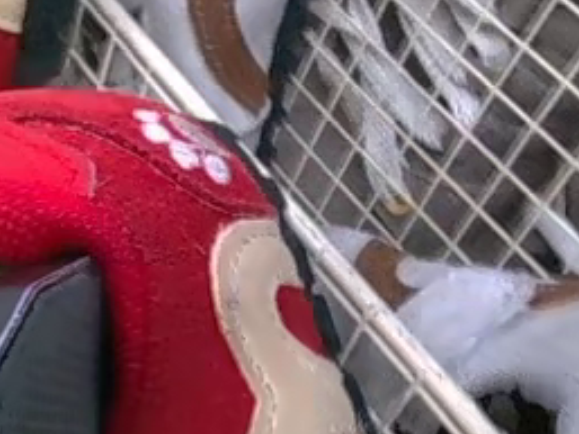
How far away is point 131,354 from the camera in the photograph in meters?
0.095

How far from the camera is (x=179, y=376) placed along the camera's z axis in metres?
0.098

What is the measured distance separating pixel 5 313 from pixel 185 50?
0.438 ft

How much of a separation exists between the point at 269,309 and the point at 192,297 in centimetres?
1.3

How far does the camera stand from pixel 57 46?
0.191m

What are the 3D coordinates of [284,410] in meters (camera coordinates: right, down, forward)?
(-0.001, 0.023, 0.105)

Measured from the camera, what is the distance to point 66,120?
0.105 meters

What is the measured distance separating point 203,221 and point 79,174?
16 mm

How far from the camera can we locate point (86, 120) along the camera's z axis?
0.349ft

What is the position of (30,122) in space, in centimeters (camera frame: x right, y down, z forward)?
(-3.0, -1.1, 10.3)

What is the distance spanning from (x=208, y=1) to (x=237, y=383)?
12.5 cm

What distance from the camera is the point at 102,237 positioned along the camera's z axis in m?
0.093

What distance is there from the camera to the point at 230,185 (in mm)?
113

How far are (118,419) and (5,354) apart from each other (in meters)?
0.024

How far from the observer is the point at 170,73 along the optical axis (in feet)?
0.611

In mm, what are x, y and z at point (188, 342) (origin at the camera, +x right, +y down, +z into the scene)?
(-11, 14, 99)

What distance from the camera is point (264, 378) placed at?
0.344 feet

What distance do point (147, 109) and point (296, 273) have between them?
0.095ft
